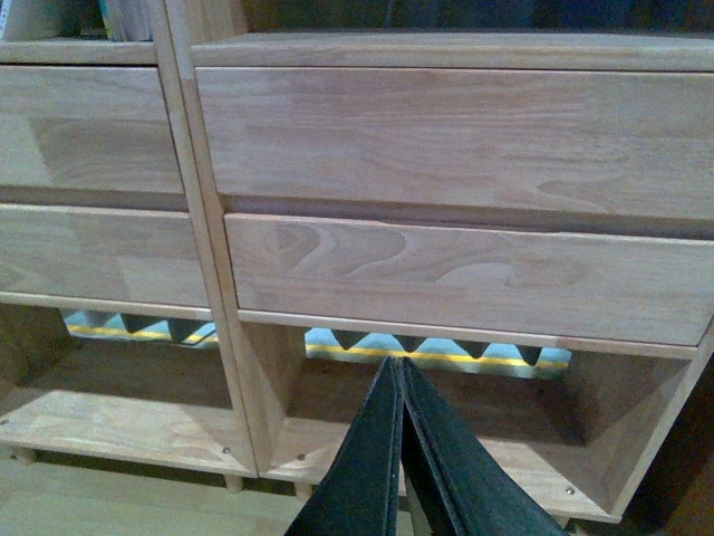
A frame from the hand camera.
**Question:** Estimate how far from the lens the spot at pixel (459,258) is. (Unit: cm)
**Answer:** 47.6 centimeters

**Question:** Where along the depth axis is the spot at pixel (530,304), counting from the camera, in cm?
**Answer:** 49.3 centimeters

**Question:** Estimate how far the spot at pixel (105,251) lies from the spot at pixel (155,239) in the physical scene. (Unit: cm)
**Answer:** 7.8 centimeters

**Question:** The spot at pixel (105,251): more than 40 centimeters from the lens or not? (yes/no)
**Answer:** yes

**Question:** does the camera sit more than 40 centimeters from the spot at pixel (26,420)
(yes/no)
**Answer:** yes

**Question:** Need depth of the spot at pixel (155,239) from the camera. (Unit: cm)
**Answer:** 52.7 centimeters

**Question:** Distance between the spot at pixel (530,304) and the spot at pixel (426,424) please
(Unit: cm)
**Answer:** 45.4 centimeters

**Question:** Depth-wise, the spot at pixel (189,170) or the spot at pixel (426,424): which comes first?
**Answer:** the spot at pixel (426,424)

